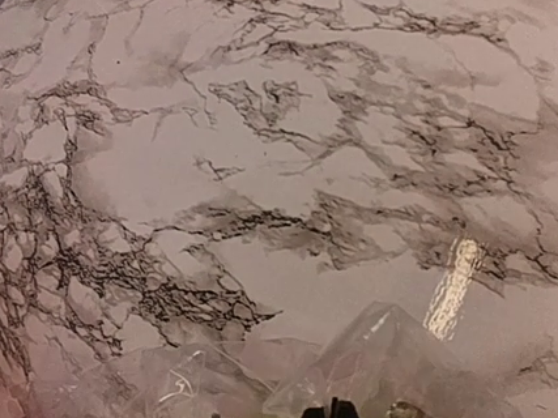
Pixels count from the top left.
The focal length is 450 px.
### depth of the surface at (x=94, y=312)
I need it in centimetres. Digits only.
28.0

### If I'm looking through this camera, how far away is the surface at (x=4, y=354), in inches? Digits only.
11.6

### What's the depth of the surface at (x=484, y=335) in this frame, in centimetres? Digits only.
20.5

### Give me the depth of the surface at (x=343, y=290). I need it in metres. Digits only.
0.236

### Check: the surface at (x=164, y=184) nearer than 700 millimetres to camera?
Yes

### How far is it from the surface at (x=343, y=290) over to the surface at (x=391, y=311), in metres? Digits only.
0.028

